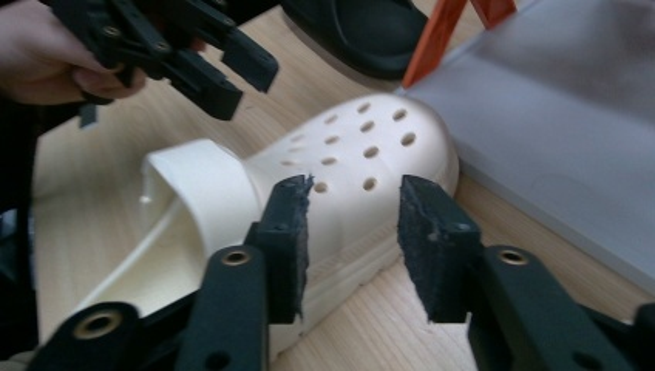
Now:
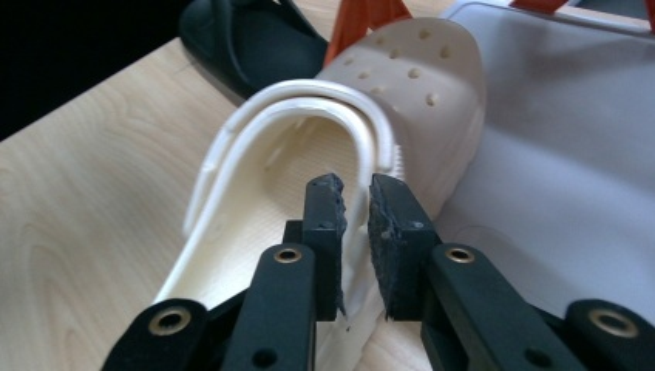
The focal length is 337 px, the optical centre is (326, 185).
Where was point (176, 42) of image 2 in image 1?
[278, 10]
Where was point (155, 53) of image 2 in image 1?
[258, 19]
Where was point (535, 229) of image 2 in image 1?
[615, 184]
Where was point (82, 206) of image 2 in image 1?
[200, 137]
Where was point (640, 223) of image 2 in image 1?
out of view
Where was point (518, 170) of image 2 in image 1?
[603, 134]
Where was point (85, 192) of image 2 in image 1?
[202, 127]
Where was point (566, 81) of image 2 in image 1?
out of view
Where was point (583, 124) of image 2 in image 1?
out of view
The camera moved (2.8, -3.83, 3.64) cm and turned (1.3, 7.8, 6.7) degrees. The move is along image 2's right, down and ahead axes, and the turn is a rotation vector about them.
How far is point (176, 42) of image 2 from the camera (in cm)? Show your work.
Same point in image 1: (278, 10)
Lens distortion: small
Without the rotation = (278, 10) rotated by (-1.3, -7.8, -6.7) degrees = (210, 24)
Shift in x = 210 − 176 = 34 px
Pixels from centre = 210 − 326 = -116 px
Depth = (focal length × move right − pixels from centre × move ahead) / shift = (337 × 2.8 − (-116) × 3.64) / 34 = (943.6 − (-422.24)) / 34 = 1365.84 / 34 = 40.2 cm
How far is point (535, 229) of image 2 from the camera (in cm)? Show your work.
Same point in image 1: (615, 184)
Lens distortion: small
Without the rotation = (615, 184) rotated by (-1.3, -7.8, -6.7) degrees = (542, 163)
Shift in y = 163 − 229 = -66 px
Pixels from centre = 163 − 185 = -22 px
Depth = (focal length × move down − pixels from centre × move ahead) / shift = (337 × (-3.83) − (-22) × 3.64) / (-66) = (-1290.71 − (-80.08)) / (-66) = -1210.63 / (-66) = 18.3 cm
